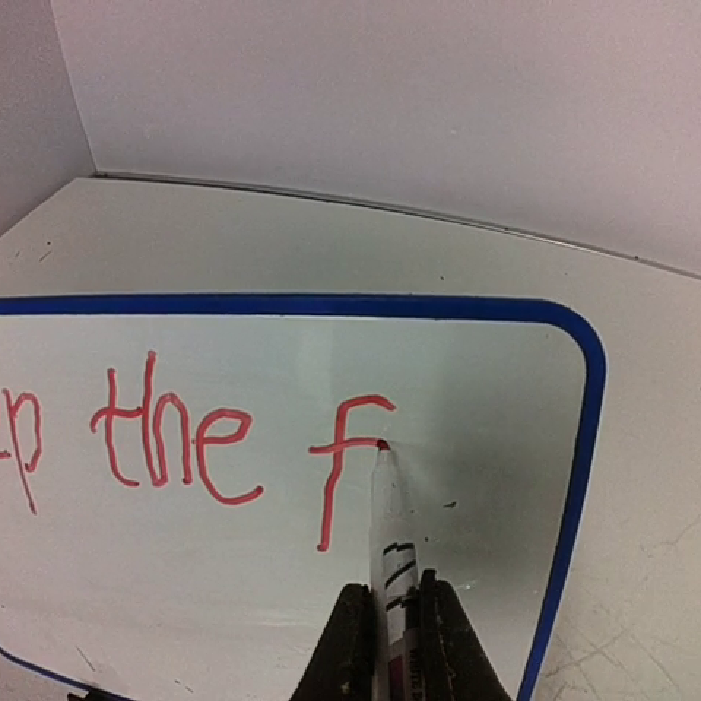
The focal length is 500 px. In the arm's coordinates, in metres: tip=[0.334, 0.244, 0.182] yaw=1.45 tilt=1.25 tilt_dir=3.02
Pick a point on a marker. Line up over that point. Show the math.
Marker: pixel (396, 576)
Going straight down, the gripper lands at: (404, 606)
Gap right in the image ≈ -0.001 m
Gap up in the image ≈ 0.004 m
Image right, in the arm's axes = (cos(yaw), sin(yaw)) = (cos(1.45), sin(1.45)) = (0.121, 0.993)
Image up, in the arm's axes = (-sin(yaw), cos(yaw)) = (-0.993, 0.121)
Move = gap right × image right + gap up × image up = -0.001 × (0.121, 0.993) + 0.004 × (-0.993, 0.121) = (-0.004, -0.001) m
New position = tip + move = (0.334, 0.244) + (-0.004, -0.001) = (0.330, 0.243) m
Distance to move = √((-0.004)² + (-0.001)²) = 0.004 m
Lined up before moving (within 0.02 m)? 0.004 < 0.02, so yes
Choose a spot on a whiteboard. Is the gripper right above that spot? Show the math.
Whiteboard: pixel (133, 561)
Going straight down, the gripper lands at: (404, 606)
Gap right in the image ≈ -0.104 m
Gap up in the image ≈ 0.032 m
Image right, in the arm's axes = (cos(yaw), sin(yaw)) = (cos(1.45), sin(1.45)) = (0.121, 0.993)
Image up, in the arm's axes = (-sin(yaw), cos(yaw)) = (-0.993, 0.121)
Move = gap right × image right + gap up × image up = -0.104 × (0.121, 0.993) + 0.032 × (-0.993, 0.121) = (-0.044, -0.099) m
New position = tip + move = (0.334, 0.244) + (-0.044, -0.099) = (0.290, 0.145) m
Distance to move = √((-0.044)² + (-0.099)²) = 0.108 m
Lined up (within 0.02 m)? 0.108 ≥ 0.02, so no
